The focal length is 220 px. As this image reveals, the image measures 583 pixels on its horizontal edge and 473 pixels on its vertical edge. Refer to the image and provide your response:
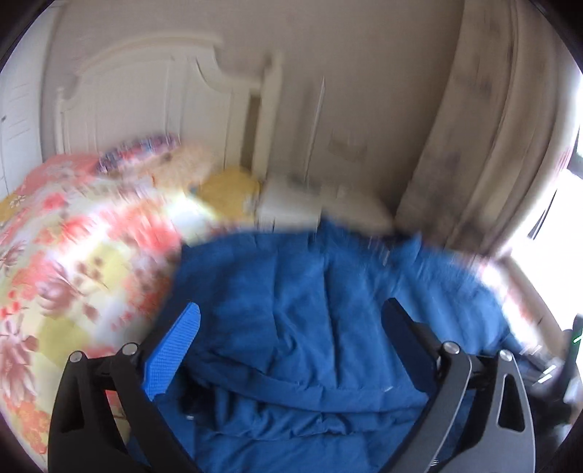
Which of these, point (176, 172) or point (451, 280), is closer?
point (451, 280)

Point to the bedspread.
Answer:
[73, 262]

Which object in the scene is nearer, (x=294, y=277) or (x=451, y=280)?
(x=294, y=277)

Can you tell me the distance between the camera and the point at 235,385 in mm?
125

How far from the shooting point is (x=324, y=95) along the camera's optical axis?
0.83 meters

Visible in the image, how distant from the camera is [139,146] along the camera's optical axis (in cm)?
64.9

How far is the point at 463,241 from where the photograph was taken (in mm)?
599

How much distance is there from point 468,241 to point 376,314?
637 mm

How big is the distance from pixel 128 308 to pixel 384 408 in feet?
0.90

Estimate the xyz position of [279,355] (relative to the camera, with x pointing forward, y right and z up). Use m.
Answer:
(0.144, -0.008, -0.082)

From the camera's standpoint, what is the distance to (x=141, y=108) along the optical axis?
2.585ft

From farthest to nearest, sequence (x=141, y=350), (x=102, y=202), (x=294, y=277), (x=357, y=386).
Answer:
(x=102, y=202)
(x=294, y=277)
(x=357, y=386)
(x=141, y=350)

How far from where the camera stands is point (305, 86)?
80.5 cm

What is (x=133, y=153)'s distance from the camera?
612 millimetres

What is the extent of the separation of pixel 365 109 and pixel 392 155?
26.6cm

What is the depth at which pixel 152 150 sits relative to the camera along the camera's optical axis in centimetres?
66.1

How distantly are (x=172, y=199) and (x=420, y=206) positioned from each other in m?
0.83

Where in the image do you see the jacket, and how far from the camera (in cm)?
[310,309], 18.8 cm

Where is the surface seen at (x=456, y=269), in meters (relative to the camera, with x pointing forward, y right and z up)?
(0.331, 0.307, -0.055)
